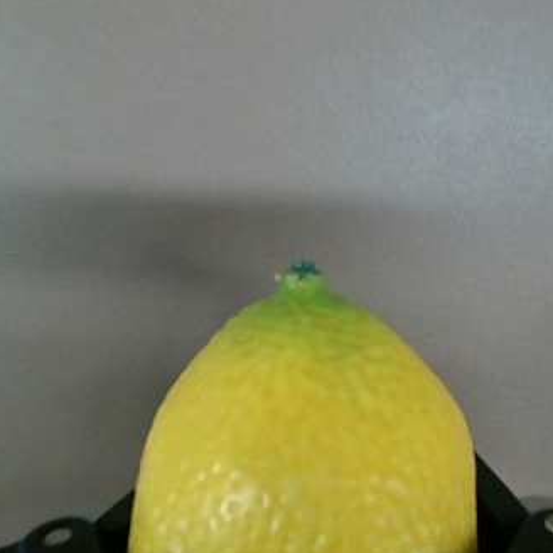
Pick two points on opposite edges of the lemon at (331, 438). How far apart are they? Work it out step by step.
Actual span ~ 5.4 cm
Endpoints: (147, 438), (469, 438)
Span in pixels = 469 - 147 = 322 px
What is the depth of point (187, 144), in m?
0.24
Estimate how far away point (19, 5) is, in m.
0.24
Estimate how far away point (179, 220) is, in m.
0.25
